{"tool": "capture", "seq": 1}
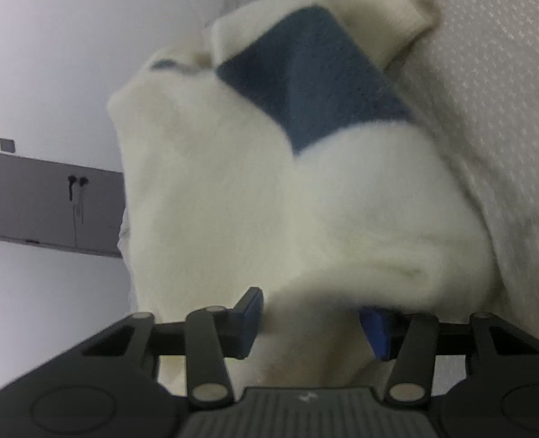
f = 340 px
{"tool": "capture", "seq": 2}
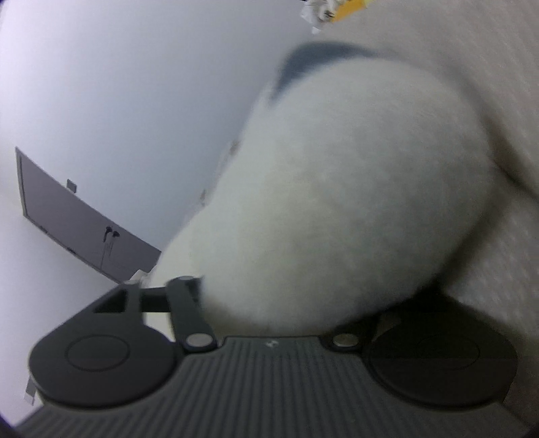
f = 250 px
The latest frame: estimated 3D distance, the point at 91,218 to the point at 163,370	1.94 meters
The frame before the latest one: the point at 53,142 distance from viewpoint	1.43 meters
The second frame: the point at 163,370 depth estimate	0.04 meters
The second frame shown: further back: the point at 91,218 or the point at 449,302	the point at 91,218
